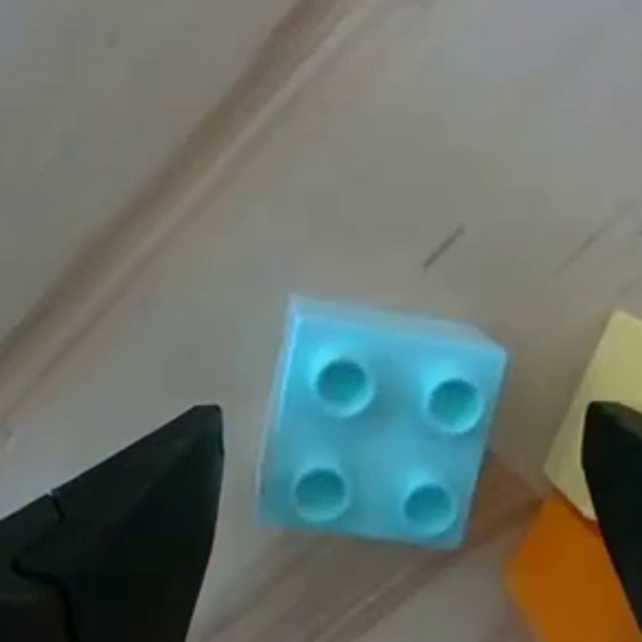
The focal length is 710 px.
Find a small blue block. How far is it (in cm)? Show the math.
Pixel: (386, 388)
Opposite edges: (272, 407), (484, 441)
Size in pixels = √((484 - 272)² + (441 - 407)²) = 215 px
Actual size ≈ 3.1 cm
Depth = focal length · actual size / size in pixels = 710 · 3.1 / 215 = 10.2 cm
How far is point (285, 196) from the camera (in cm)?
11.4
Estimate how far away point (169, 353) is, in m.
0.12
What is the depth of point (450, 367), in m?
0.10
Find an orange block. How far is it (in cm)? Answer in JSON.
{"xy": [562, 577], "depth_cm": 11.2}
